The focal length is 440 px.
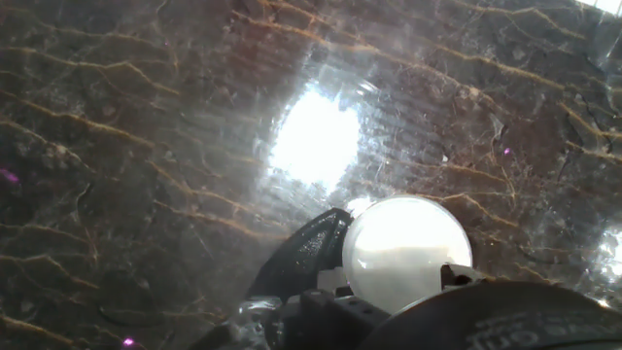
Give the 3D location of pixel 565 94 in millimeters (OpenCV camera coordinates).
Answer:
(179, -60, 320)

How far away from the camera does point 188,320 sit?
0.306 metres

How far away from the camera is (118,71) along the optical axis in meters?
0.315

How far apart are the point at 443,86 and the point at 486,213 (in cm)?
9.6

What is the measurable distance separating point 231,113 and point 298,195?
76 millimetres

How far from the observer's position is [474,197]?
1.031 feet

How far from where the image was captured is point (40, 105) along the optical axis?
0.313 metres

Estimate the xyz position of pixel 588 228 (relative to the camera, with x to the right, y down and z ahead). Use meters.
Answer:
(0.193, 0.036, 0.315)

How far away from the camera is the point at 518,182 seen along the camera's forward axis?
0.315 meters

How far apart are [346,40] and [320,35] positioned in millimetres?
19

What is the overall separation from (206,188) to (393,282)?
0.527 feet

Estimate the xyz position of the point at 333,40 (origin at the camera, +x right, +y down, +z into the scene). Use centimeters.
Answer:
(1.2, -10.0, 31.9)

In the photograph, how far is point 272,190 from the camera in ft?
1.025

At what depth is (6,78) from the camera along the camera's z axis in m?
0.313

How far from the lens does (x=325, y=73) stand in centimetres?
31.7

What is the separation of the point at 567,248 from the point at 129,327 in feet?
1.020

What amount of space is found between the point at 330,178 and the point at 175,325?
0.486 ft

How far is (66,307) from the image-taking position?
305mm
